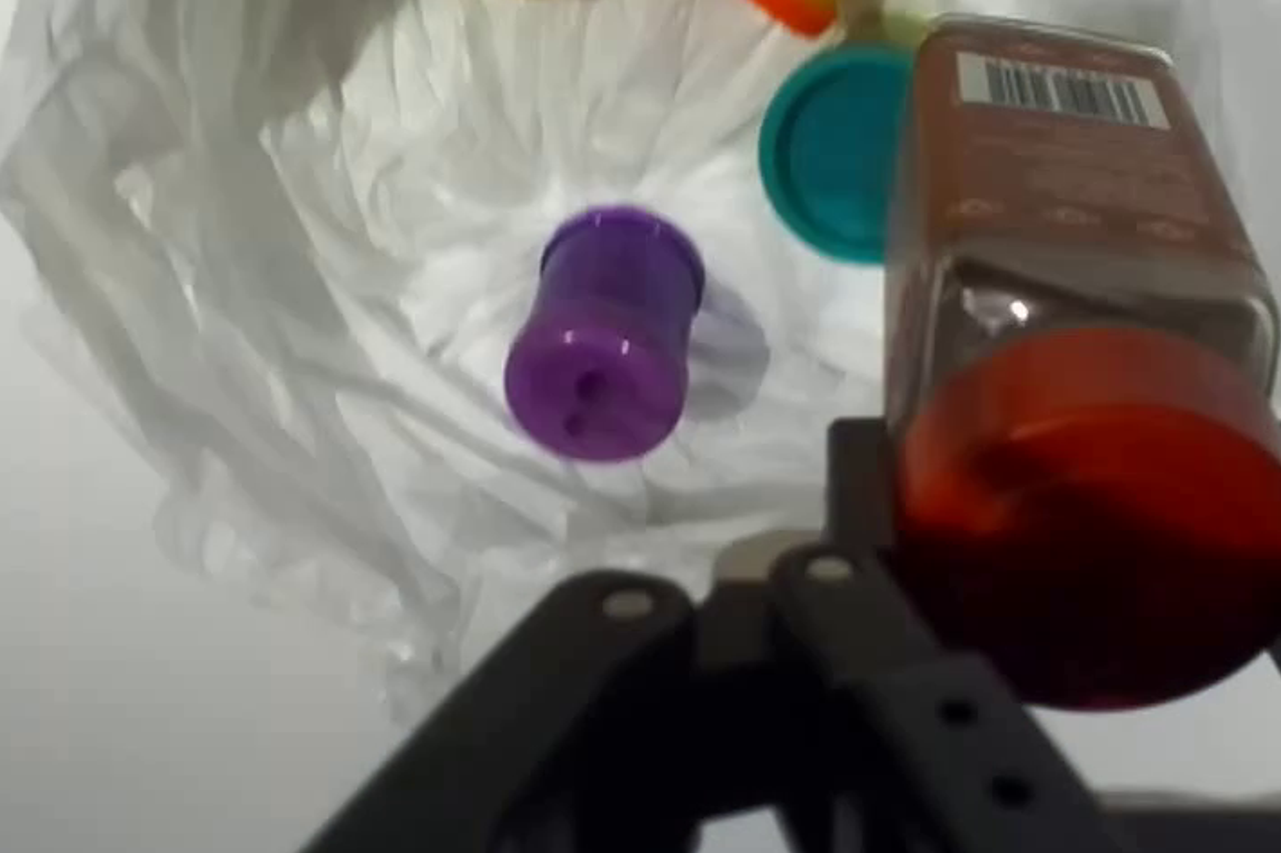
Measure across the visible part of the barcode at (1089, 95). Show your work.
True size ≈ 2.7 cm
Opposite edges: (961, 77), (1161, 105)
Size in pixels = √((1161 − 961)² + (105 − 77)²) = 202 px
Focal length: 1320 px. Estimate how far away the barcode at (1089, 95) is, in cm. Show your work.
Depth = focal length × true size / size in pixels = 1320 × 2.7 / 202 = 17.6 cm
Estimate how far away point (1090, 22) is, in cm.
28.0
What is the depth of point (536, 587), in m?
0.35
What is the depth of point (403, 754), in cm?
9.8
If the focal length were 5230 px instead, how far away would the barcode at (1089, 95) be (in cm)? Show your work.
Depth = focal length × true size / size in pixels = 5230 × 2.7 / 202 = 69.9 cm
